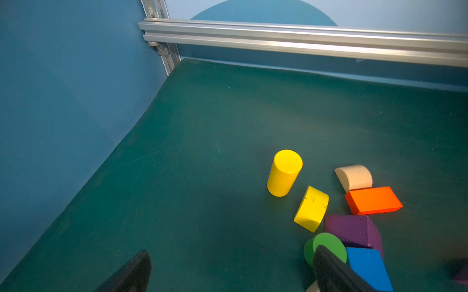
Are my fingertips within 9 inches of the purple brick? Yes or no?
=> Yes
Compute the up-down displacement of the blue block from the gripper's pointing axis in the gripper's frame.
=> Down by 2.2 inches
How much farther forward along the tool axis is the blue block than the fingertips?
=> About 1.1 inches
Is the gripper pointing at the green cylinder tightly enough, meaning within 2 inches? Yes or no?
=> No
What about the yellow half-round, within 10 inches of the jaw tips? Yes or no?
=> Yes
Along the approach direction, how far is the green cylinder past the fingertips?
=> About 1.7 inches
